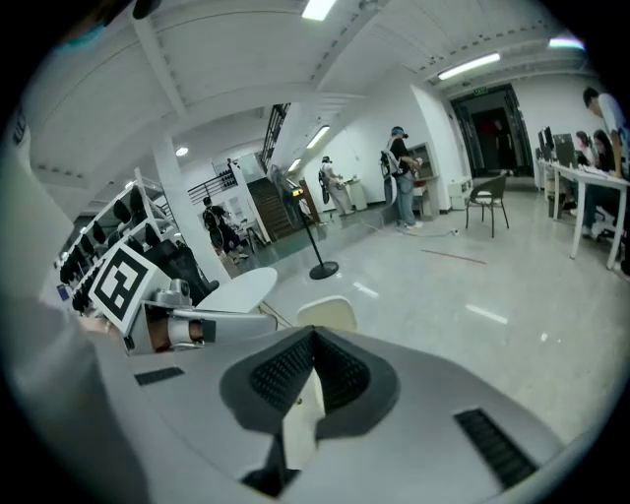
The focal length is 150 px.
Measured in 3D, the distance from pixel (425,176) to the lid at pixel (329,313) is 2.89 metres.
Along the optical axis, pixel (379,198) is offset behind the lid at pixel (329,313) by 2.90 metres.
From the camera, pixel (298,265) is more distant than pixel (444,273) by 1.14 metres.
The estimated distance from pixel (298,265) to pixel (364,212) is 1.97 metres.
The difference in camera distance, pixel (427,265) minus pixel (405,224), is -0.99 metres.
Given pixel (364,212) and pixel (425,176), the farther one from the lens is pixel (364,212).
